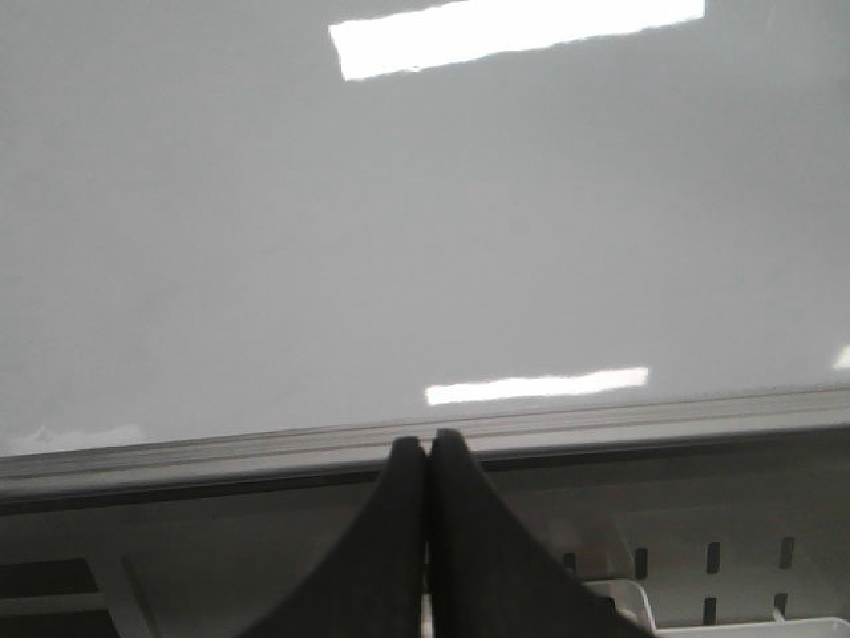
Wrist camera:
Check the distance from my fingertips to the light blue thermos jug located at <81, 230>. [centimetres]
not in view
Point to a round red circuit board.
round red circuit board not visible
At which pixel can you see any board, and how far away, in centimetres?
<400, 239>, 31.0 centimeters
